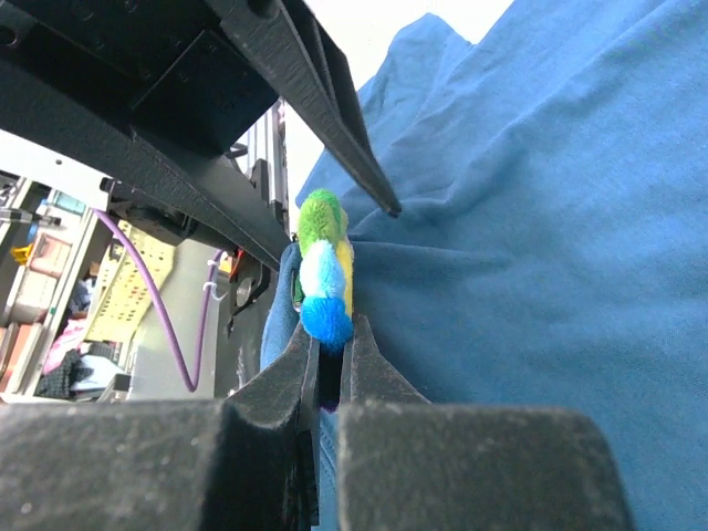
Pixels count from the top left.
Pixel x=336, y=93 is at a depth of 0.175m.
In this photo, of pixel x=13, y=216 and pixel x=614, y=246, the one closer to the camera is pixel x=614, y=246.
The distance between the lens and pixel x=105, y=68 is 0.144m.
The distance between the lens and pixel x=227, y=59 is 0.160m.
